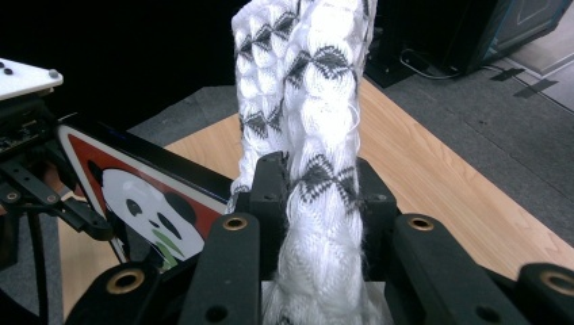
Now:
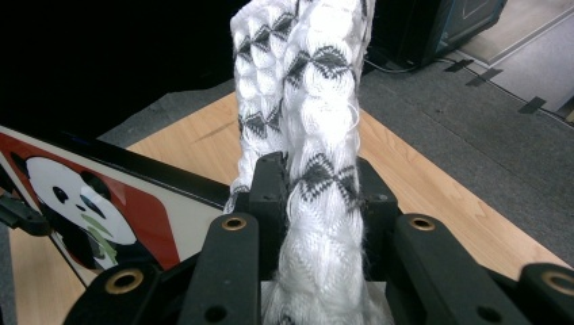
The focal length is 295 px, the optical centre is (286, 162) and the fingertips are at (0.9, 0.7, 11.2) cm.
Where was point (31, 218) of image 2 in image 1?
[96, 223]
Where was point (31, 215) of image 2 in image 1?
[96, 221]
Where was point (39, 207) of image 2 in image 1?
[105, 213]
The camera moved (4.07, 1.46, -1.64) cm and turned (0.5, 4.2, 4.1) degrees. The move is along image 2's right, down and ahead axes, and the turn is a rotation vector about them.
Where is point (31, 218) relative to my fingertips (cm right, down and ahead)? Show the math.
Same point in image 1: (96, 223)
Lens distortion: small
Corrected for the turn = (96, 223) rotated by (-0.5, -4.2, -4.1) degrees = (69, 244)
Shift in x = 69 - 31 = 38 px
Pixels from centre = 69 - 286 = -217 px
Depth = (focal length · move right - pixels from centre · move ahead) / shift = (295 · 4.07 - (-217) · (-1.64)) / 38 = (1200.65 - 355.88) / 38 = 844.77 / 38 = 22.2 cm
Right of the camera = (x - centre x) · depth / focal length = (31 - 286) · 22.2 / 295 = -19.2 cm
Down from the camera = (y - centre y) · depth / focal length = (218 - 162) · 22.2 / 295 = 4.2 cm
From the fingertips = (right, down, depth) - fingertips = (-19.2, 4.2, 22.2) - (0.9, 0.7, 11.2) = (-20.1, 3.5, 11.0) cm
Would closing now pinch that exact spot? no
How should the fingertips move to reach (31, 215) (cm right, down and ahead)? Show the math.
Same point in image 1: (96, 221)
Lens distortion: small
Corrected for the turn = (96, 221) rotated by (-0.5, -4.2, -4.1) degrees = (69, 242)
Shift in x = 69 - 31 = 38 px
Pixels from centre = 69 - 286 = -217 px
Depth = (focal length · move right - pixels from centre · move ahead) / shift = (295 · 4.07 - (-217) · (-1.64)) / 38 = (1200.65 - 355.88) / 38 = 844.77 / 38 = 22.2 cm
Right of the camera ≈ -19.3 cm
Down from the camera ≈ 4.1 cm
From the fingertips = (right, down, depth) - fingertips = (-19.3, 4.1, 22.2) - (0.9, 0.7, 11.2) = (-20.2, 3.4, 11.0) cm
Would closing now pinch that exact spot? no
